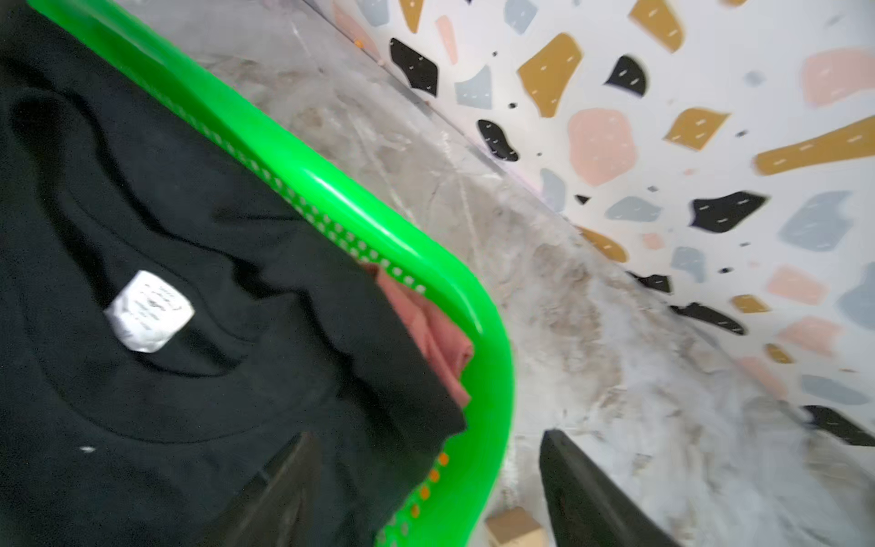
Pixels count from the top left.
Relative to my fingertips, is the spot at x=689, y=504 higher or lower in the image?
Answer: Lower
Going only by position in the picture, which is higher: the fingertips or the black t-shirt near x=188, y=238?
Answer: The black t-shirt near x=188, y=238
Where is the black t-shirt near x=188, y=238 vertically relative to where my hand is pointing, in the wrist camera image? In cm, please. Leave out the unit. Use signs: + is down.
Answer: -3.9
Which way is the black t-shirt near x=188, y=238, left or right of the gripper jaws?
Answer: left
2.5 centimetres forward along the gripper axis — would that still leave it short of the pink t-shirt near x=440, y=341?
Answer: Yes
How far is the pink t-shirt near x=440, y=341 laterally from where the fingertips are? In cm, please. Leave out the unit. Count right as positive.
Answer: +0.3
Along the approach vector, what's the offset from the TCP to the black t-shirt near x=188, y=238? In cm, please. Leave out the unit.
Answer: 6.6
